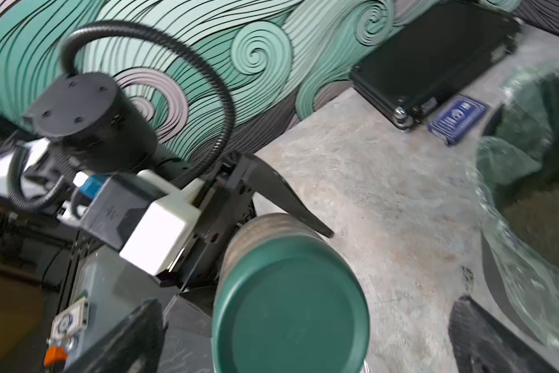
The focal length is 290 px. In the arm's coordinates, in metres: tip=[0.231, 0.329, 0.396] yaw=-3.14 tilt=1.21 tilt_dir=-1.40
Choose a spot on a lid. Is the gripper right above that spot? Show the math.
Lid: pixel (291, 322)
Spot straight below the gripper: (357, 349)
Offset right in the picture ≈ -0.026 m
Offset up in the picture ≈ 0.008 m
Picture right, in the arm's axes = (cos(yaw), sin(yaw)) = (cos(-3.14), sin(-3.14)) = (-1.000, -0.002)
Picture up, in the arm's axes = (-sin(yaw), cos(yaw)) = (0.002, -1.000)
Move = offset right × picture right + offset up × picture up = -0.026 × (-1.000, -0.002) + 0.008 × (0.002, -1.000) = (0.026, -0.008) m
Target = tip + move = (0.231, 0.329) + (0.026, -0.008) = (0.257, 0.321) m
Length of the move = √(0.026² + (-0.008)²) = 0.027 m
Lined up (within 0.02 m)? 0.027 ≥ 0.02, so no
